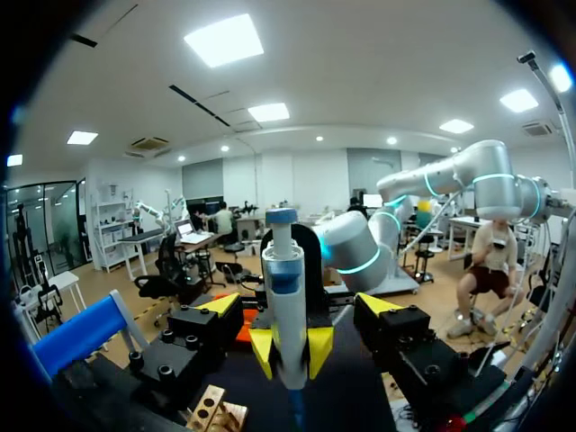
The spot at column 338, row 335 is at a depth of 0.52 m.
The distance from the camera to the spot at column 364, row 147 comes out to 4.96 m.
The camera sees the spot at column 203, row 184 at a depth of 5.25 m.
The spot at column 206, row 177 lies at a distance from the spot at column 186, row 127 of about 2.61 m.
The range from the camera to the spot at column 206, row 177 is 5.22 m.
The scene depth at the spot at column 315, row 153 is 5.05 m.
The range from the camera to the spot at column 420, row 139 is 3.65 m.
